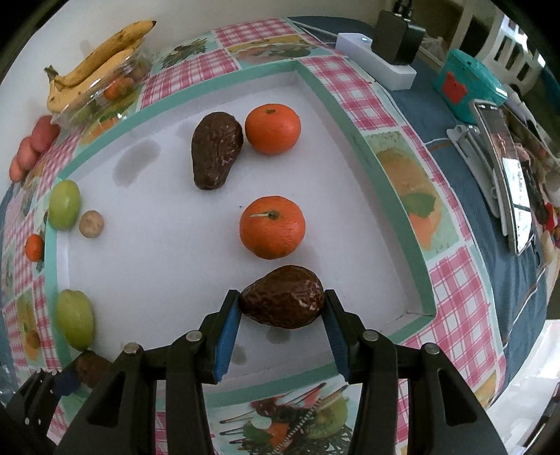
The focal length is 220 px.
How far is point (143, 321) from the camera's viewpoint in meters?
0.126

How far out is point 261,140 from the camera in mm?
130

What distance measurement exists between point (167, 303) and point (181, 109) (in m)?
0.171

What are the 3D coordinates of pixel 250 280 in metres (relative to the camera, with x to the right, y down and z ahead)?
(-0.018, 0.024, 0.131)

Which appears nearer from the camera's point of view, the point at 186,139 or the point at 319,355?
the point at 319,355

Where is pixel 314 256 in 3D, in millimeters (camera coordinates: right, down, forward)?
(22, 10, 133)

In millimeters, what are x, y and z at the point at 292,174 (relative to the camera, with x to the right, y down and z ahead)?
(10, -47, 147)

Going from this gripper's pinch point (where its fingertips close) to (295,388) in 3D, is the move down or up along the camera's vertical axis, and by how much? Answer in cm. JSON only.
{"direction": "down", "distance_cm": 3.7}

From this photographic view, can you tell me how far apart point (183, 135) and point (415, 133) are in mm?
220

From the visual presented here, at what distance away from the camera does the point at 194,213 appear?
0.143 meters

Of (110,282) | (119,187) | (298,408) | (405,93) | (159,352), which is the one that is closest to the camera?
(159,352)

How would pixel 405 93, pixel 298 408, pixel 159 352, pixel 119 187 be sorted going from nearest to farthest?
pixel 159 352, pixel 298 408, pixel 119 187, pixel 405 93

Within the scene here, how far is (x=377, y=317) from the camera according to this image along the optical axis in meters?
0.122

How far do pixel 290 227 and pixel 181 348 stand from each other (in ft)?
0.252

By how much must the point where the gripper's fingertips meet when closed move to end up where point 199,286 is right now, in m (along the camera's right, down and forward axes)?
(-0.053, -0.007, 0.002)

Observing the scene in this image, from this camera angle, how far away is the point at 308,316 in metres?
0.098

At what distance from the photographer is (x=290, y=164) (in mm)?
149

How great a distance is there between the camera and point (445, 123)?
0.165m

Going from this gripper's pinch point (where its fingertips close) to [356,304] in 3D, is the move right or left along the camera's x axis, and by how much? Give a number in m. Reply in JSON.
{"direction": "right", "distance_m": 0.047}

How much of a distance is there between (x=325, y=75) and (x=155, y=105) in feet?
0.568

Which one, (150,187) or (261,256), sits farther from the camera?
(150,187)

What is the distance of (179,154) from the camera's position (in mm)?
157

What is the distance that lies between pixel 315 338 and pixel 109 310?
162 millimetres

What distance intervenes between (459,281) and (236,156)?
197mm

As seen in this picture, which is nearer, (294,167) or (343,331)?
(343,331)

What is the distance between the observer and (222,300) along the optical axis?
129 mm

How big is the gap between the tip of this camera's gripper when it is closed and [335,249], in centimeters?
4.7
